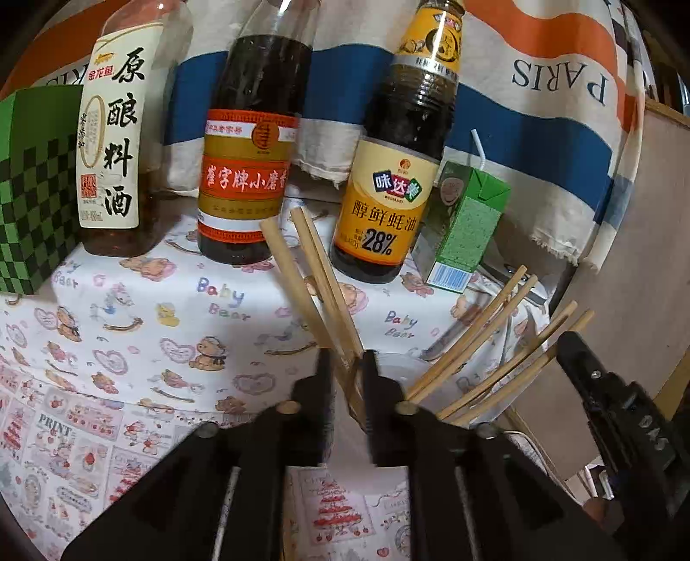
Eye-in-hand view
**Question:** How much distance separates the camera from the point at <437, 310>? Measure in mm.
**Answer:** ~210 mm

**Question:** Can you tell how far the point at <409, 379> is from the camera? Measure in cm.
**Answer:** ~20 cm

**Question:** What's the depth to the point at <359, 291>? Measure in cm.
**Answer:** ~19 cm

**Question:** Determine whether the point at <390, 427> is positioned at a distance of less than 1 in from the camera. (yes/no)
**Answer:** no

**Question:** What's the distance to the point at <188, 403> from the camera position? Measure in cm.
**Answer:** ~20 cm

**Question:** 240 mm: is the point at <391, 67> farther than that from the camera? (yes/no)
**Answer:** no

